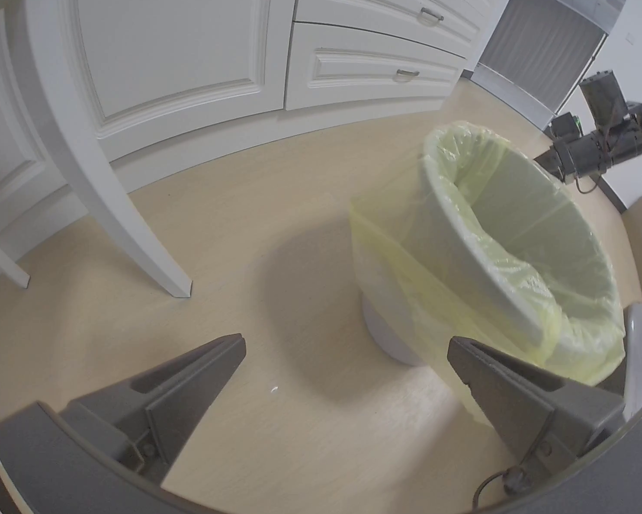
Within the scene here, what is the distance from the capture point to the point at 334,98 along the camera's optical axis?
45.9 cm

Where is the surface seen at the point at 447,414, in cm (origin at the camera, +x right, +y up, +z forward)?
(17.0, -23.0, 25.5)

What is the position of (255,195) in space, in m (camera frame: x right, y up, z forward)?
(-0.123, 0.112, 0.401)

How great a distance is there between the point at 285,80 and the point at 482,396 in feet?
1.691

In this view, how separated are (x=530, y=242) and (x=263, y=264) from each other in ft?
1.181

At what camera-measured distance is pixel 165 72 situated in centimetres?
23.1

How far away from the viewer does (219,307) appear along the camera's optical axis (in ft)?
0.973

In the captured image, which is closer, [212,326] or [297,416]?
[297,416]

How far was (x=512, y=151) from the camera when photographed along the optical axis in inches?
7.24

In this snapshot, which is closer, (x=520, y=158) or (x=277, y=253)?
(x=520, y=158)

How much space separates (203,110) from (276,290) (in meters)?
0.329

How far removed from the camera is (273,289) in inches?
12.66

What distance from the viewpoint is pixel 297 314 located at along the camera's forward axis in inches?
12.14

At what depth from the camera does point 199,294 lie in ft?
0.986

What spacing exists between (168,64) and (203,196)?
0.751ft

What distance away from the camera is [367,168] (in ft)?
1.602

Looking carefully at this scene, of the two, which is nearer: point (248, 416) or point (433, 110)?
point (248, 416)

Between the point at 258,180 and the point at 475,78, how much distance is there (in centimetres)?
289.5

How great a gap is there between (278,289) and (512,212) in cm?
32.6

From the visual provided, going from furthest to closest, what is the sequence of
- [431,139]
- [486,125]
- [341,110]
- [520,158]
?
[486,125] → [341,110] → [520,158] → [431,139]

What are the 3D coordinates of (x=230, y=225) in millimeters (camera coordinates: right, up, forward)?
(-152, 50, 362)

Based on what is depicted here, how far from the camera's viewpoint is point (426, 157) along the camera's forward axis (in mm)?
128

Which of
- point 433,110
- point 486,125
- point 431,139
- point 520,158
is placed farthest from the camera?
point 486,125
